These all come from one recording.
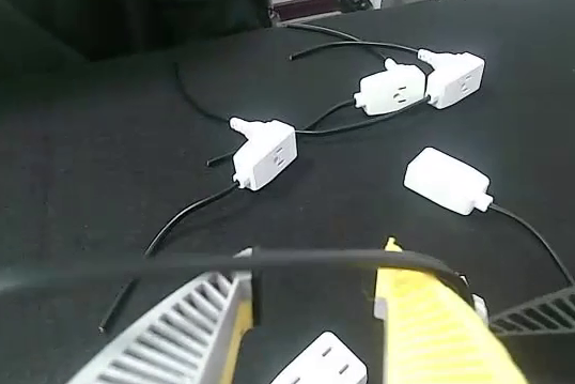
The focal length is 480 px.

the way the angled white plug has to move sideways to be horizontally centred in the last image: left.
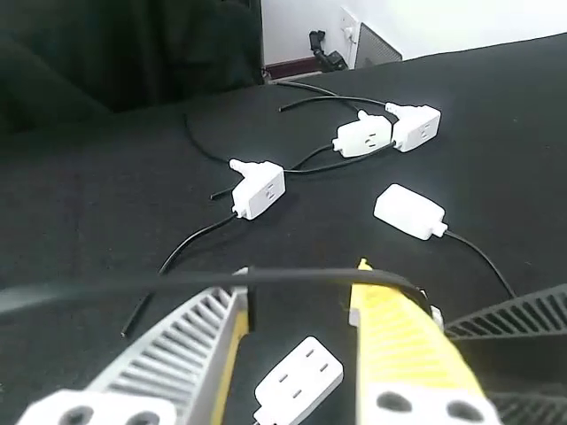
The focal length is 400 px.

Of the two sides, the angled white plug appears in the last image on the right.
